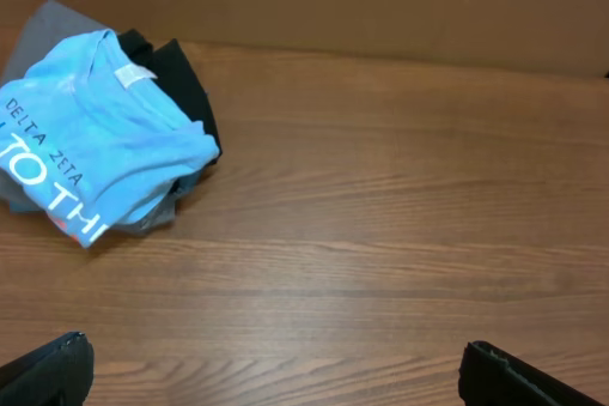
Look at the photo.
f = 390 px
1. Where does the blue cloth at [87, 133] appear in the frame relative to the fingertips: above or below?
above
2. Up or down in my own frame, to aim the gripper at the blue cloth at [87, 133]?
down
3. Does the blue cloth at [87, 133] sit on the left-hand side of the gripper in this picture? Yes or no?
yes
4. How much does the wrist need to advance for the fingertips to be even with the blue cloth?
369 mm
